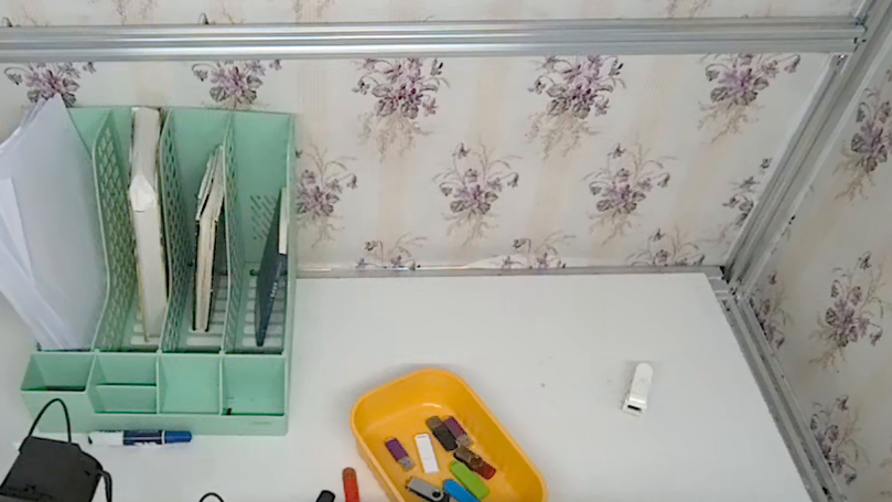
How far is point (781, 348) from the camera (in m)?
1.196
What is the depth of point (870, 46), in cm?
96.5
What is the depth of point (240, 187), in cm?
114.0
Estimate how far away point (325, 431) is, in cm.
105.1
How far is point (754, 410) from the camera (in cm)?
108.6
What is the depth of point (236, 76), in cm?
103.3
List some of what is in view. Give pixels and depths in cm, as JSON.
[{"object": "white paper stack", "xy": [28, 214], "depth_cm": 97.2}, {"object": "green desk file organizer", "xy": [194, 309], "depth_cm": 112.6}]
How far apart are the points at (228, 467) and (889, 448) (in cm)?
81.3
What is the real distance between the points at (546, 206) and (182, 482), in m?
0.660
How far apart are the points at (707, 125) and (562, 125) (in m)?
0.196
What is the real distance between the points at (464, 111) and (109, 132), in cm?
47.1
